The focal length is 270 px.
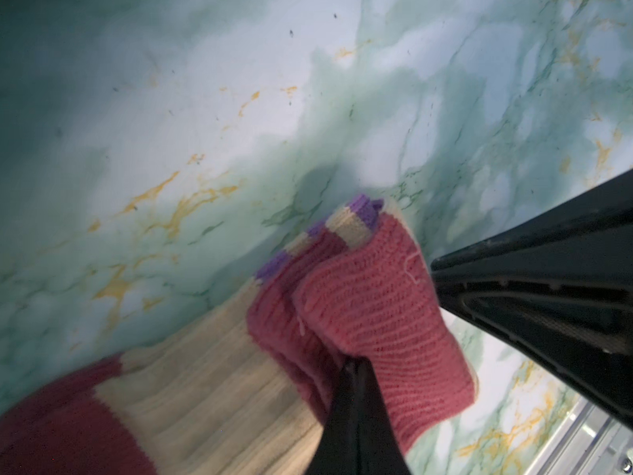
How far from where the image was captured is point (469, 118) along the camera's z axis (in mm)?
109

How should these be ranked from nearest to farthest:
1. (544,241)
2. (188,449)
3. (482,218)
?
1. (544,241)
2. (188,449)
3. (482,218)

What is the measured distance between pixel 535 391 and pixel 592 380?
0.098m

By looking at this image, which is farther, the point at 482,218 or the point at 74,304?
the point at 482,218

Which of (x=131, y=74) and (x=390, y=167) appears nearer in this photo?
(x=131, y=74)

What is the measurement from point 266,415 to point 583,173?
19.3 cm

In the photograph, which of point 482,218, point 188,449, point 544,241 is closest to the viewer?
point 544,241

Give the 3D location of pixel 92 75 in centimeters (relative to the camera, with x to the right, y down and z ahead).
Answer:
(-6.3, -4.3, 8.3)

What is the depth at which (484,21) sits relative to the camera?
0.103 m

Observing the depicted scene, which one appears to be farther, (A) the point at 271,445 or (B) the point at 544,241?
(A) the point at 271,445

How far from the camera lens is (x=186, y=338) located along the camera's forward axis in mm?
94

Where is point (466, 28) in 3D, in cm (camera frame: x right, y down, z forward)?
(6.5, -8.5, 10.2)

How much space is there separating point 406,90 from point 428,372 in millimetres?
99

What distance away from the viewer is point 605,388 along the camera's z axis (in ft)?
0.227

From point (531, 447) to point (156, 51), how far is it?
0.840 ft

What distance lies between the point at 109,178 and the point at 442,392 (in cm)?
12.5

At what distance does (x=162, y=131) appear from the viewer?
8.8cm

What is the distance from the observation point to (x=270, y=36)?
0.293ft

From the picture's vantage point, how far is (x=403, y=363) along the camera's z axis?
0.280 feet

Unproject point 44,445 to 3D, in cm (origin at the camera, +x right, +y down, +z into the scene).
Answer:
(-7.2, 5.2, 8.7)

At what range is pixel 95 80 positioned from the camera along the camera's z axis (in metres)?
0.083

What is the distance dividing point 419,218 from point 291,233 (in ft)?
0.183

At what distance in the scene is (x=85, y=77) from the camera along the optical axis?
83mm
